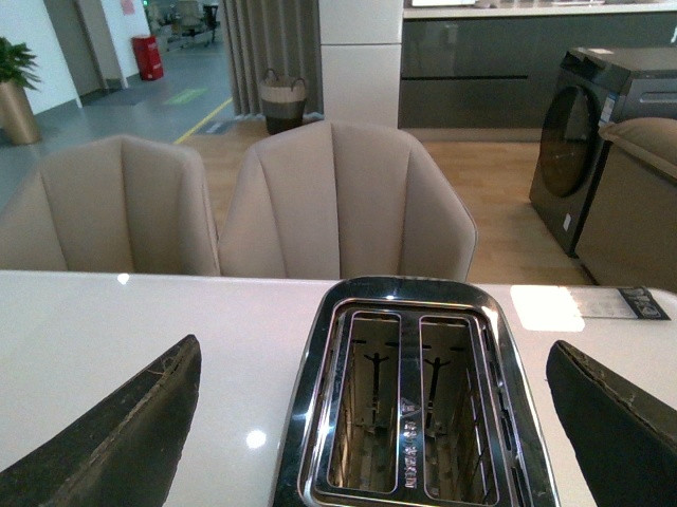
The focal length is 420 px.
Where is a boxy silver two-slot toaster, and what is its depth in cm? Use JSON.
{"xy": [407, 407], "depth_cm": 26.7}
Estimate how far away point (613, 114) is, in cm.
173.6
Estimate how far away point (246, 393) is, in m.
0.515
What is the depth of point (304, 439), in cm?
24.4
